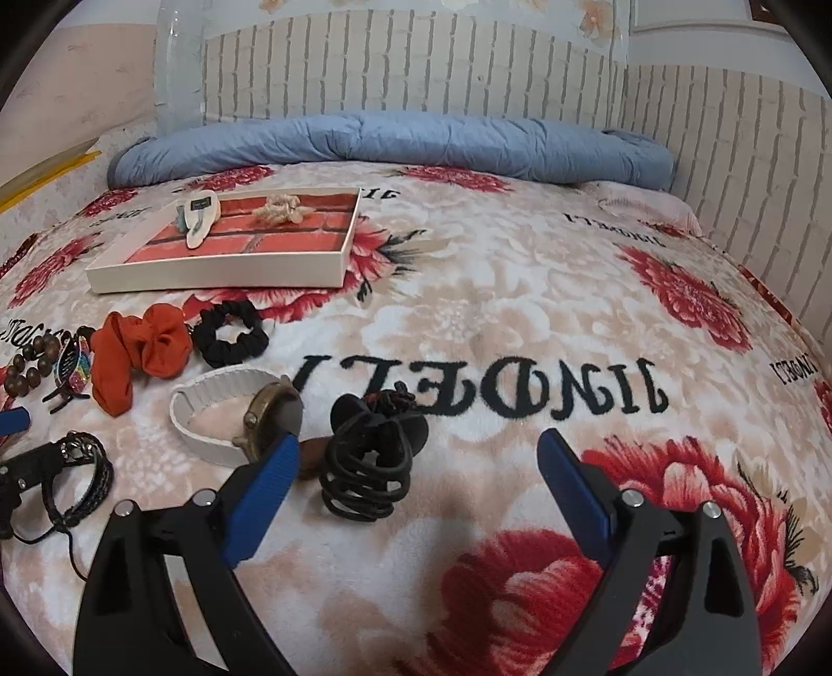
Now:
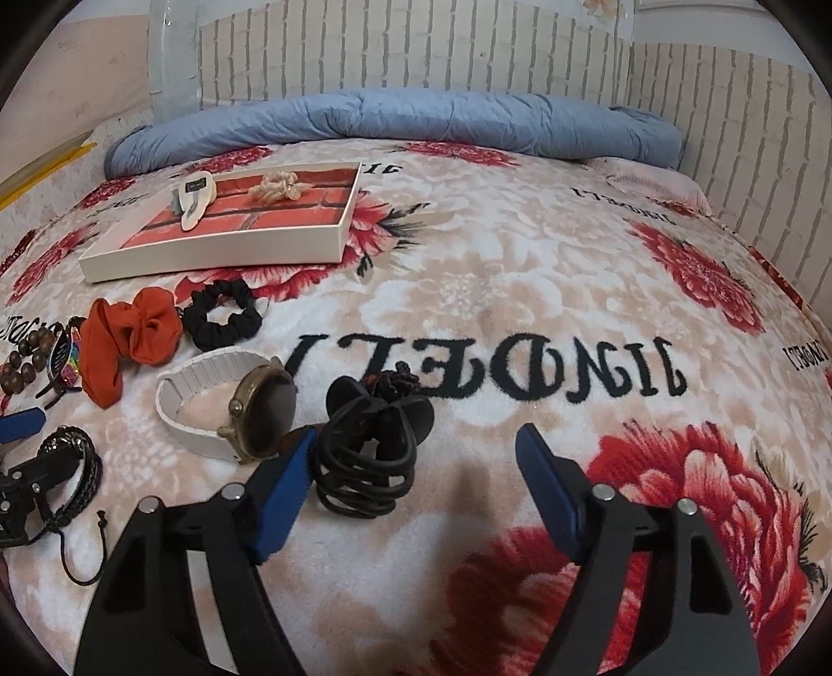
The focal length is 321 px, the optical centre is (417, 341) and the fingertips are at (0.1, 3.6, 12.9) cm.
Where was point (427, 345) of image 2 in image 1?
[422, 367]
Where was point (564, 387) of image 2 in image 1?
[549, 406]
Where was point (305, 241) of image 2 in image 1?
[308, 265]
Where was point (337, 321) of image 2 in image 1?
[340, 343]
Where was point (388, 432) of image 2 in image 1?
[387, 445]
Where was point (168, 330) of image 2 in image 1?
[179, 346]
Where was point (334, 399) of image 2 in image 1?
[338, 414]
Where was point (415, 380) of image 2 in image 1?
[412, 398]
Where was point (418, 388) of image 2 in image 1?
[414, 406]
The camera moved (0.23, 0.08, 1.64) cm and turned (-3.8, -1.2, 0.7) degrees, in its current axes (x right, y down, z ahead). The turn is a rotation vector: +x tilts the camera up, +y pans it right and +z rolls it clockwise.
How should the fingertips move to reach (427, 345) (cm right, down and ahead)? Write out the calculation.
In image 1: (422, 367)
Lens distortion: small
Corrected for the turn = (422, 367) rotated by (3.8, 1.2, -0.7) degrees = (429, 346)
Parallax in x = 429 - 427 = 2 px, too small to triangulate
Depth ≈ 19.3 cm
Right of the camera = (x - centre x) · depth / focal length = (427 - 417) · 19.3 / 321 = 0.6 cm
Down from the camera = (y - centre y) · depth / focal length = (345 - 341) · 19.3 / 321 = 0.2 cm
Offset = (right, down, depth) - fingertips = (0.6, 0.2, 19.3) - (0.1, 3.6, 12.9) = (0.5, -3.4, 6.4) cm
Would the fingertips close on that exact spot? no
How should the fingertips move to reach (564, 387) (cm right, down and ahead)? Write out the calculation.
In image 1: (549, 406)
Lens distortion: small
Corrected for the turn = (549, 406) rotated by (3.8, 1.2, -0.7) degrees = (556, 383)
Parallax in x = 556 - 564 = -8 px, too small to triangulate
Depth ≈ 16.9 cm
Right of the camera ≈ 8.4 cm
Down from the camera ≈ 2.7 cm
Offset = (right, down, depth) - fingertips = (8.4, 2.7, 16.9) - (0.1, 3.6, 12.9) = (8.3, -0.9, 4.0) cm
Would the fingertips close on that exact spot? no
